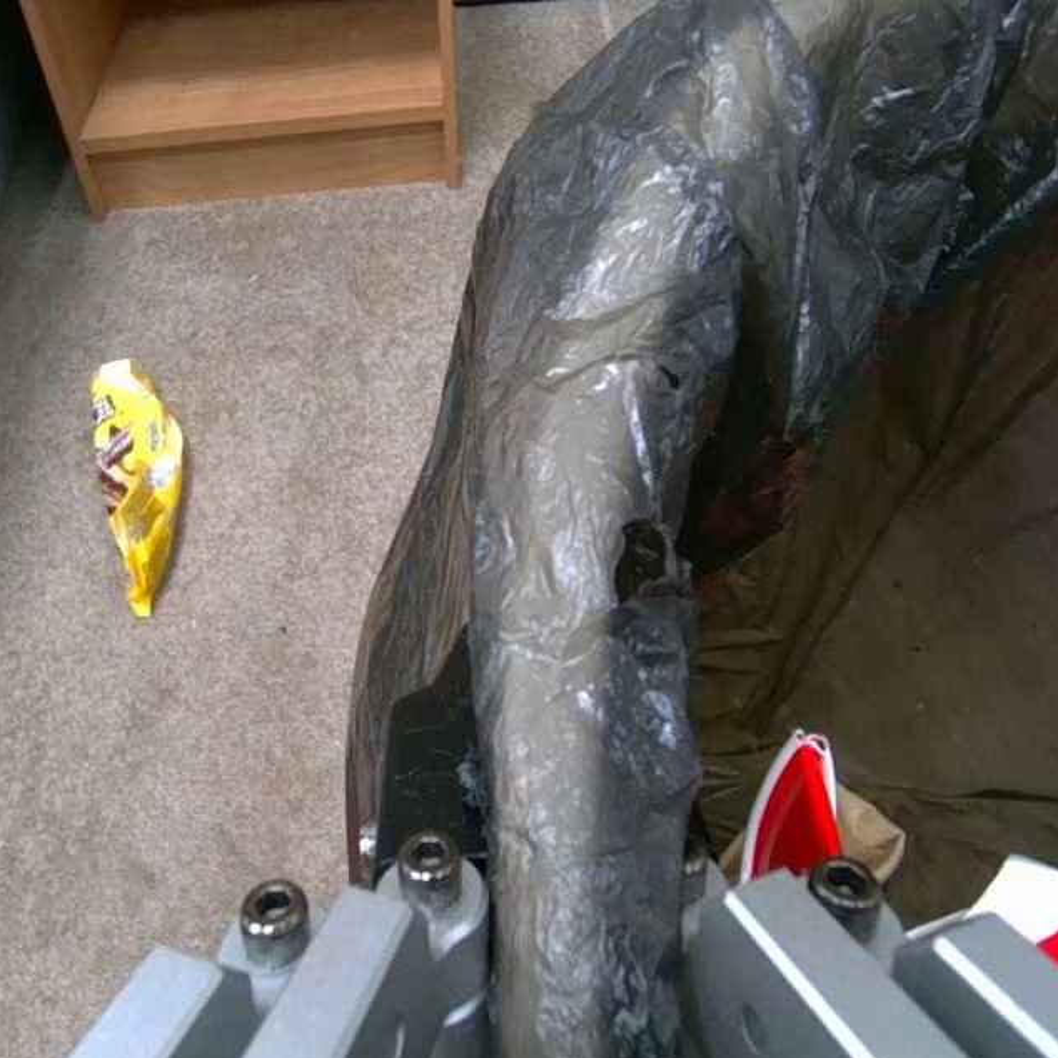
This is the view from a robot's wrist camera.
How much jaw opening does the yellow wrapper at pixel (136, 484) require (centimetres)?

I'd estimate 6.7cm.

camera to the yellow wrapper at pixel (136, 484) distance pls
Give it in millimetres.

About 636mm from the camera.

